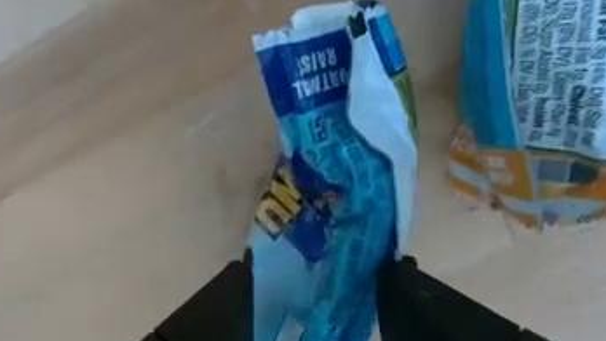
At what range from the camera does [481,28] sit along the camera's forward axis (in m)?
0.104

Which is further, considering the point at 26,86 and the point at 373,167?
the point at 26,86

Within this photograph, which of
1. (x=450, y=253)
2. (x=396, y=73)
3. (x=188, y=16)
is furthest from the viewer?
(x=450, y=253)

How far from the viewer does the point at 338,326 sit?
0.103 meters

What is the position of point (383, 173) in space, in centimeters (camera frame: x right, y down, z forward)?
(1.4, 0.0, 9.9)

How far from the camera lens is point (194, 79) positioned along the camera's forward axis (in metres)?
0.123

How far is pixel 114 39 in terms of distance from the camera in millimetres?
120

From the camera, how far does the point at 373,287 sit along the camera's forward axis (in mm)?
104

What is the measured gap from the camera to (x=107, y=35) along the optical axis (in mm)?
119

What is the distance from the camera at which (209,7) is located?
0.118 metres

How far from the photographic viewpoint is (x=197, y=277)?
141 millimetres

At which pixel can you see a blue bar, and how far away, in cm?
[328, 214], 10.3 cm

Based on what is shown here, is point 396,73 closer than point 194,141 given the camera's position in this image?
Yes

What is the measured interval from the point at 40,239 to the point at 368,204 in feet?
0.281

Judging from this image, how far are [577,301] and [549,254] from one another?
0.016m

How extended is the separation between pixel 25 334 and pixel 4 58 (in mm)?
75

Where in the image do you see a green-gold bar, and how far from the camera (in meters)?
(563, 33), 0.100 meters

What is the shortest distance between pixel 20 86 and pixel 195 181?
45mm

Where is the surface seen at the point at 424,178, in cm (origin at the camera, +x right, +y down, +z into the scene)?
(2.8, 0.2, 13.4)
